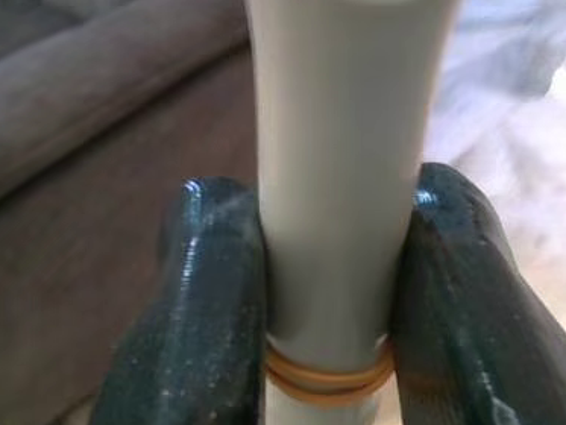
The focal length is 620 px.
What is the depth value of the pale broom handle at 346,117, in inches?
2.7 in
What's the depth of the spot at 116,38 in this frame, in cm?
78.1 cm
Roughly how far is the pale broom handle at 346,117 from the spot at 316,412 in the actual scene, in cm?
5.4 cm
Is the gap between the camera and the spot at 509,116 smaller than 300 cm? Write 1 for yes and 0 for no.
1
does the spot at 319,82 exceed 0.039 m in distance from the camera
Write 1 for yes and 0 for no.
1
